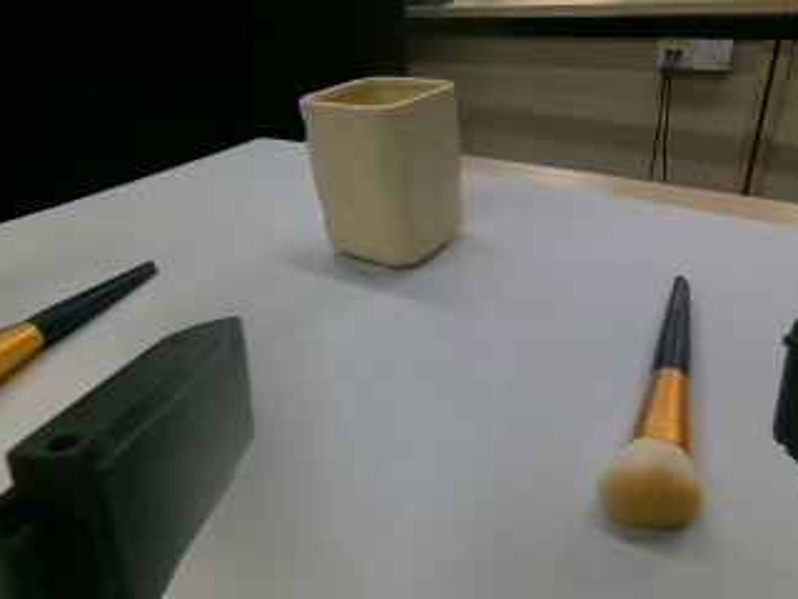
Between the claim that the smaller brush at column 664, row 400 is further left than the cream square cup at column 382, row 168 and the claim that the cream square cup at column 382, row 168 is further left than the smaller brush at column 664, row 400, which is correct, the second claim or the first claim? Format: JSON -> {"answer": "the second claim"}
Which image direction, right or left, takes a centred tool toward the smaller brush at column 664, row 400? Format: JSON -> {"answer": "right"}
When the cream square cup at column 382, row 168 is spotted before the larger brush at column 8, row 343 during a straight side-to-side glance across the photo, toward which side, right or left, is the glance moving? Format: JSON -> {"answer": "left"}
